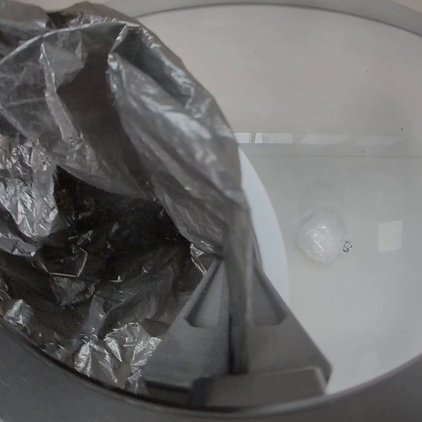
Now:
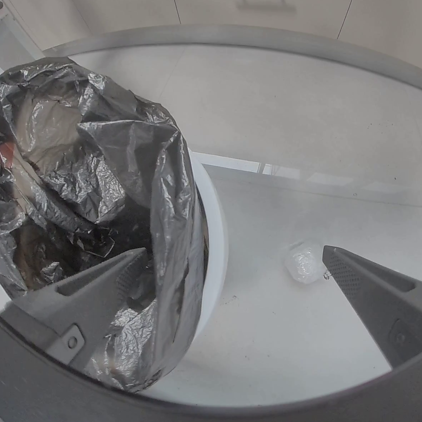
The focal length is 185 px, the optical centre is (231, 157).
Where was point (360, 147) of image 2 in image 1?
[360, 97]
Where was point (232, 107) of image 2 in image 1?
[207, 72]
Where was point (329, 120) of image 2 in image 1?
[321, 71]
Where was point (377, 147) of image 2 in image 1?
[377, 96]
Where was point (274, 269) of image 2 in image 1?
[287, 250]
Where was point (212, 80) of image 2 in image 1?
[181, 47]
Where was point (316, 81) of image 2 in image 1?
[299, 31]
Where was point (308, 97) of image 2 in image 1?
[293, 48]
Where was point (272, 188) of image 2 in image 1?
[269, 157]
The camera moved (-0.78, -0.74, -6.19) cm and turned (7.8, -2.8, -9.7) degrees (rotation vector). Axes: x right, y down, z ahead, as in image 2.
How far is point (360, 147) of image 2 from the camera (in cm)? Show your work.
Match in image 1: (360, 97)
Lens distortion: too large to triangulate
Depth by eye ≈ 40.7 cm
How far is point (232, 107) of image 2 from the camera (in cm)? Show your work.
Match in image 1: (207, 72)
Lens distortion: too large to triangulate
Depth by eye ≈ 47.2 cm
